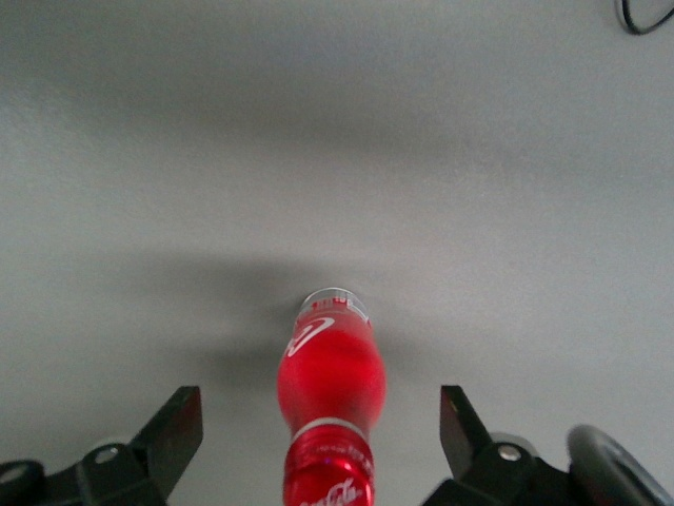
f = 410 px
I need to know: is the point at (585, 260) over 0.51 m from the camera?
No
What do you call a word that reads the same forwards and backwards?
A palindrome
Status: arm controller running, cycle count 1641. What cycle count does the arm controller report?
1641 cycles
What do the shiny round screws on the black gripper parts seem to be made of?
Metal
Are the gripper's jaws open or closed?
The gripper's jaws are open.
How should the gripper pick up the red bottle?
Close the jaws gently on both sides of it so it isn't crushed or knocked away.
